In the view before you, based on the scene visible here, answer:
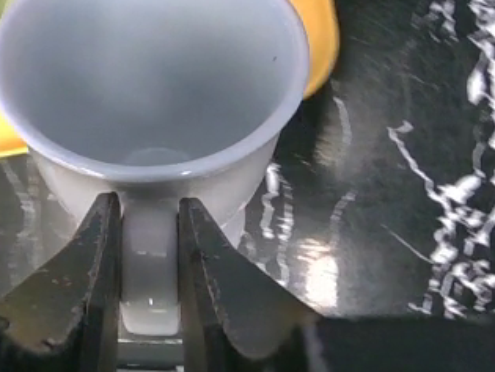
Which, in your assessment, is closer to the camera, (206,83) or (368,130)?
(206,83)

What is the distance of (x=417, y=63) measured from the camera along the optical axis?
330 mm

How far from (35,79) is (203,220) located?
0.228 ft

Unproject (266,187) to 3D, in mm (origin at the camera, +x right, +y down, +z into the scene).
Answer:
(9, 0, 347)

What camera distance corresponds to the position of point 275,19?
0.540 feet

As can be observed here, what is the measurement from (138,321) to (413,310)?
0.802ft

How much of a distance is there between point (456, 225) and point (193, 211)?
0.800 ft

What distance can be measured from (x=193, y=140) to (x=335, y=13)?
0.160m

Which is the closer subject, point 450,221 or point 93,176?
point 93,176

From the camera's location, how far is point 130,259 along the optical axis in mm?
132

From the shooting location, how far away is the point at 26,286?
9.0 centimetres

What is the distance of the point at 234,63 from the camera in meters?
0.183

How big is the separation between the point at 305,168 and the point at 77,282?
0.260 meters

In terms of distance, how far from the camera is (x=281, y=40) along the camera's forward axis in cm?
16.3

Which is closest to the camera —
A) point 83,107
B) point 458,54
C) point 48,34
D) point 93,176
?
point 93,176

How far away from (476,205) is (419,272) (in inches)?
1.84

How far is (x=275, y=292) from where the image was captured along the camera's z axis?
92 millimetres

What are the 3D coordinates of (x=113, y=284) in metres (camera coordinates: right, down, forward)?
(-0.023, 0.017, 0.105)

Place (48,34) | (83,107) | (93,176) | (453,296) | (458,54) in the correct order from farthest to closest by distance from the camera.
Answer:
(453,296)
(458,54)
(83,107)
(48,34)
(93,176)

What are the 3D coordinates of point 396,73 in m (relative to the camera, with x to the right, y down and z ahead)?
(0.077, -0.060, 0.332)

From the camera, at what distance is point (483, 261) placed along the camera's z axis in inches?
13.63

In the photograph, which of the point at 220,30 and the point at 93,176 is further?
the point at 220,30

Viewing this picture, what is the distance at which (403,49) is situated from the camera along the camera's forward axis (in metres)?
0.329
